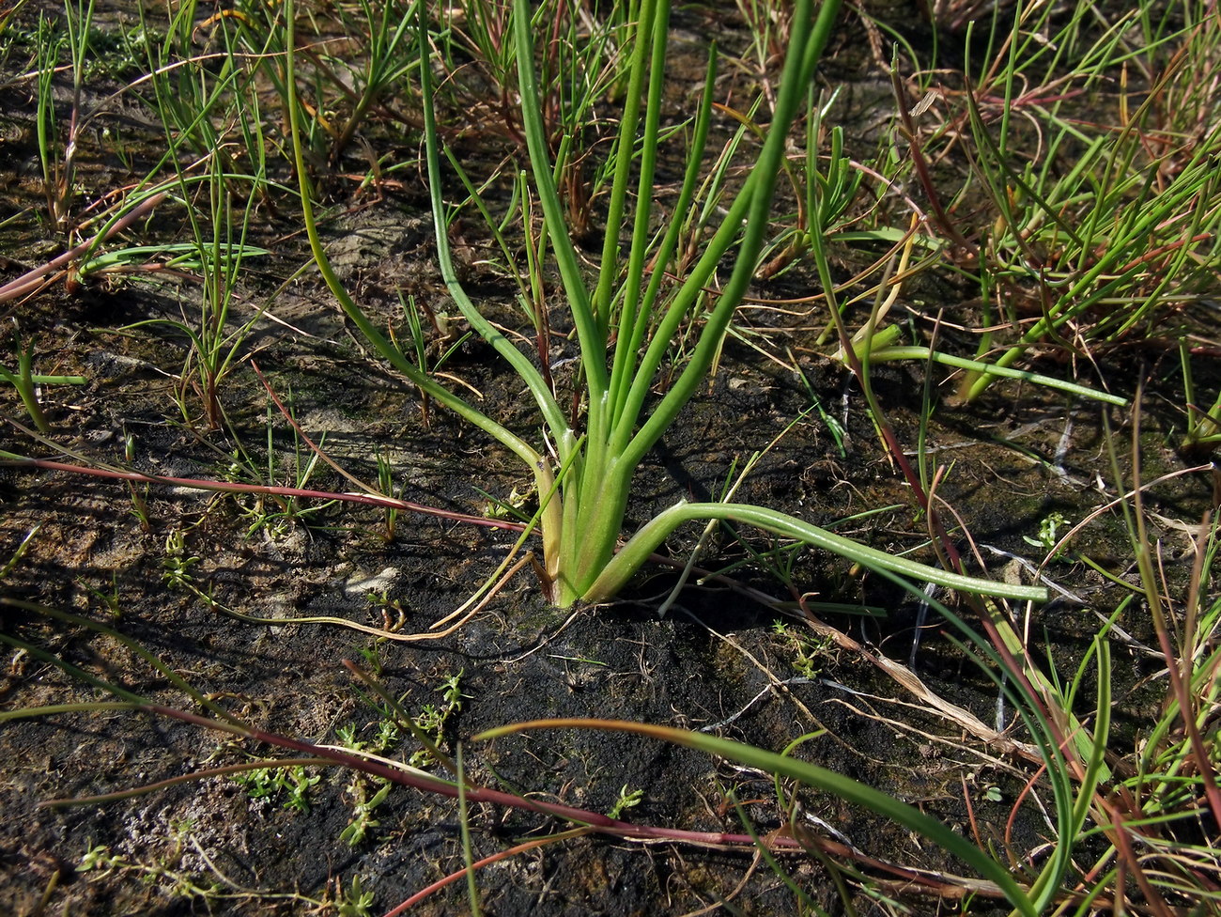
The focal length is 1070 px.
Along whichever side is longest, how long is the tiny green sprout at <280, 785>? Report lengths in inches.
around 0.6 inches
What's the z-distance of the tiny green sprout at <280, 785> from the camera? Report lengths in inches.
around 7.5 inches
